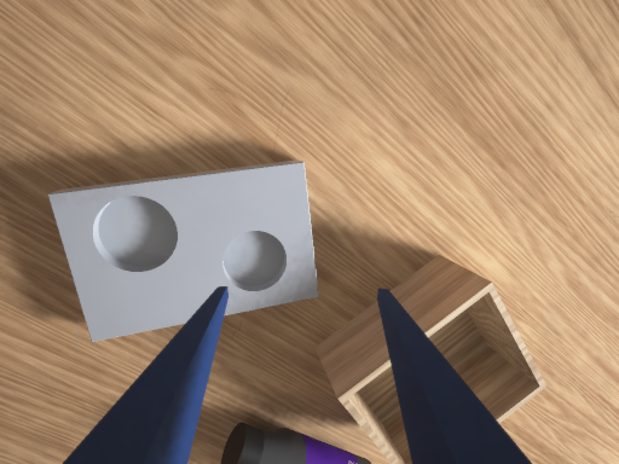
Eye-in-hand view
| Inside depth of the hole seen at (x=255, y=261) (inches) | 0.3 |
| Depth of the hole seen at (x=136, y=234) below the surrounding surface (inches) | 0.3 |
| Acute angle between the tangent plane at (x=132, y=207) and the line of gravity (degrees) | 90 |
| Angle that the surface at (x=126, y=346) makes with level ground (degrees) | 0 |
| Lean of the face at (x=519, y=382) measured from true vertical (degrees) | 0 |
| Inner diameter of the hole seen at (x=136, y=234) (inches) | 1.6 |
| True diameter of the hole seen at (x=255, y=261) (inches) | 1.4 |
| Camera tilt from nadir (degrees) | 19 |
